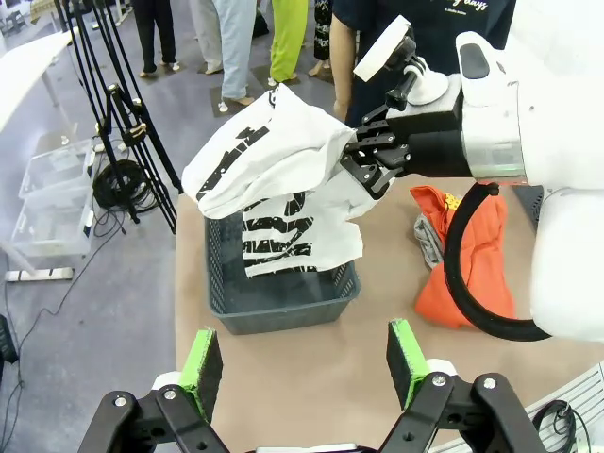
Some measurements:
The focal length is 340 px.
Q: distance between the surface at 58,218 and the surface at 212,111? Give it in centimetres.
127.3 cm
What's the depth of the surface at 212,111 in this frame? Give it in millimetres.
It's roughly 2260 mm from the lens.
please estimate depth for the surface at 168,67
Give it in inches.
Somewhere near 103.3 in.
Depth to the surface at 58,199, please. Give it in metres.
The depth is 1.680 m.
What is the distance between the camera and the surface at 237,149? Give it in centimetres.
Depth: 34.8 cm.
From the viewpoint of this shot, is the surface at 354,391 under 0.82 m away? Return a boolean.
true
